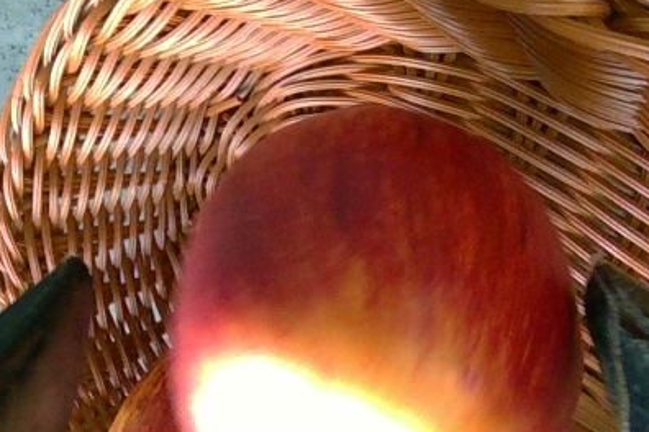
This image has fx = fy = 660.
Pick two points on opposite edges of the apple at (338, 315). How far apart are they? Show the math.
Real span ≈ 6.1 cm
Opposite edges: (172, 315), (576, 315)
Apparent span = 576 - 172 = 404 px
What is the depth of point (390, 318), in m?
0.086
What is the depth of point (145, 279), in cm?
23.1
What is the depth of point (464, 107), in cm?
17.1
